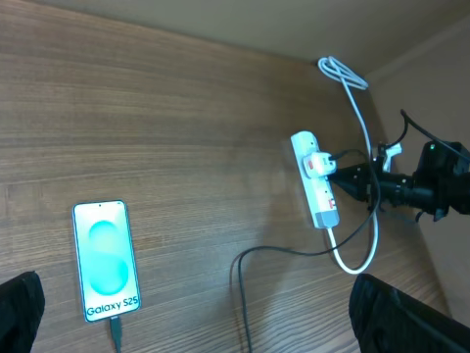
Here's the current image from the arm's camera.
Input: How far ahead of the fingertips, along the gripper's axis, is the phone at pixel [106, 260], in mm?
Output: 246 mm from the fingertips.
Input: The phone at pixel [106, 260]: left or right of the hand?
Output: Confirmed: left.
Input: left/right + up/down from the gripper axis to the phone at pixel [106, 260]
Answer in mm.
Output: Shift 122 mm left and 201 mm down.
